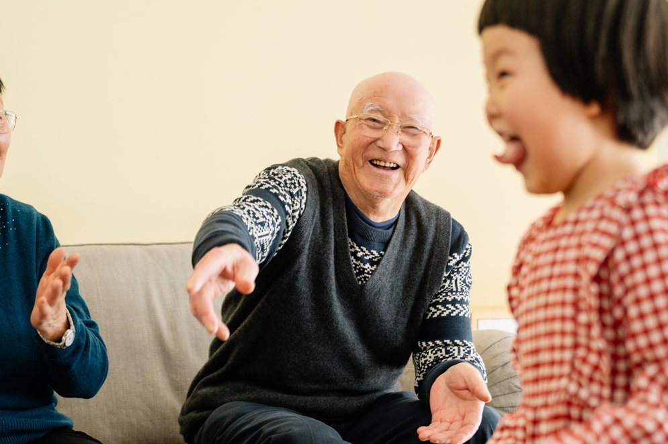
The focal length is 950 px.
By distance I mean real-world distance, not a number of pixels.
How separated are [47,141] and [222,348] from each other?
3.02ft

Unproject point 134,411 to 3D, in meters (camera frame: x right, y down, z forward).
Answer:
(-0.46, 0.44, 2.19)

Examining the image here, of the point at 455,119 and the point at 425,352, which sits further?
the point at 455,119

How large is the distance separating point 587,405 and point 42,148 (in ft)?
6.47

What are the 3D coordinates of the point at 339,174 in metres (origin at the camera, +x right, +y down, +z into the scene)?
(0.01, -0.10, 2.02)

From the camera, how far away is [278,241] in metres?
1.82

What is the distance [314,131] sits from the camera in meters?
3.00

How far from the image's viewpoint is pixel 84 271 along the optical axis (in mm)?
2234

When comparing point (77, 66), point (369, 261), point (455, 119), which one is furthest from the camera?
point (455, 119)

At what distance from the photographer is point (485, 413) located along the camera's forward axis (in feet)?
6.16

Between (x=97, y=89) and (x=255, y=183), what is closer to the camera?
(x=255, y=183)

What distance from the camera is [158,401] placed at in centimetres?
222

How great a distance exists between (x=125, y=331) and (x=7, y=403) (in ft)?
1.98

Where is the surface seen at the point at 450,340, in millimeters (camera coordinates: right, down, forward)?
(239, 244, 1945)

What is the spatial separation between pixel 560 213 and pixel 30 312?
3.62 feet

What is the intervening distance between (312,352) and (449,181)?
1.57m

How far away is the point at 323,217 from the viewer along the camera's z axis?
1922mm

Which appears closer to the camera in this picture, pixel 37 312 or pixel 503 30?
pixel 503 30

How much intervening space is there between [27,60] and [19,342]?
3.57 ft

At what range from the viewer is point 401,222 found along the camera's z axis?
2020mm

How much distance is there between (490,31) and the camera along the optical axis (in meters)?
0.95

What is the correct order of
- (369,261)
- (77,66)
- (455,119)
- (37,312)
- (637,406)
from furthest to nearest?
(455,119) → (77,66) → (369,261) → (37,312) → (637,406)

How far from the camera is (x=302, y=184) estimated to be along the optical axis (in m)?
1.89
